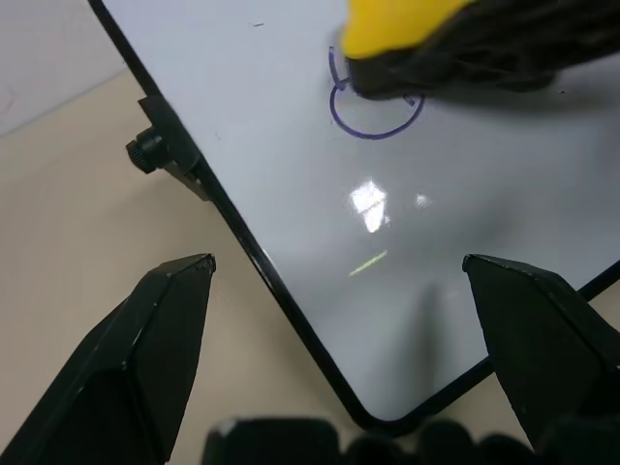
Input: Say the depth of the drawing at (x=374, y=123).
(A) 77 millimetres (B) 133 millimetres
Output: (B)
Input: Tell me the distance from the viewpoint to the spot at pixel (x=292, y=193).
(A) 368 millimetres (B) 216 millimetres (C) 127 millimetres
Output: (C)
Input: how far is the spot at pixel (x=378, y=431) from the drawing at (x=374, y=123) in real life
(A) 99 millimetres (B) 197 millimetres (C) 389 millimetres (D) 771 millimetres
Output: (A)
Input: How far is the spot at pixel (x=384, y=173) away from the spot at pixel (x=215, y=122)?
(A) 61 millimetres (B) 102 millimetres
Output: (A)
Input: The spot at pixel (x=246, y=181) is how far from the camera?
(A) 240 millimetres (B) 127 millimetres
Output: (B)
Input: Can you tell how far the spot at pixel (x=466, y=105) is from the camera?
(A) 213 millimetres (B) 135 millimetres
Output: (B)
Input: dist the spot at pixel (x=178, y=153) to the spot at pixel (x=466, y=105)?
(A) 102 millimetres (B) 158 millimetres
Output: (A)
Input: the depth at the spot at pixel (x=378, y=431)?
(A) 111 millimetres (B) 196 millimetres (C) 347 millimetres (D) 612 millimetres
Output: (A)
